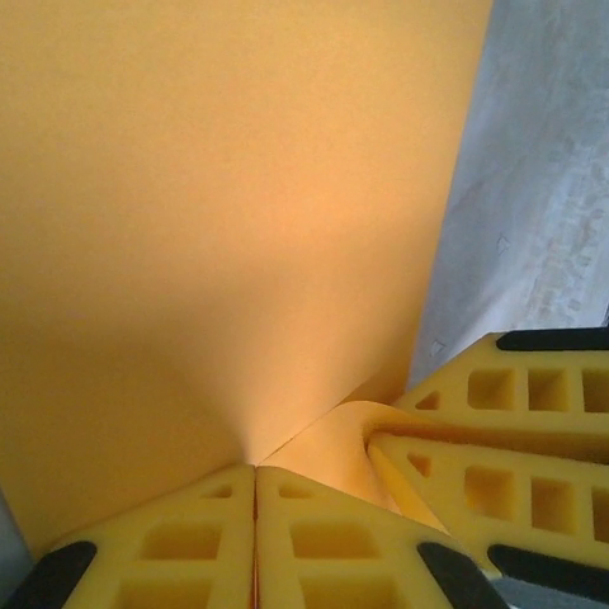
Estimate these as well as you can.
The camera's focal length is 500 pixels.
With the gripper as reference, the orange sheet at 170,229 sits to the left.
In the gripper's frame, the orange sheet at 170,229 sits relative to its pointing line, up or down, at 5.3 cm up.
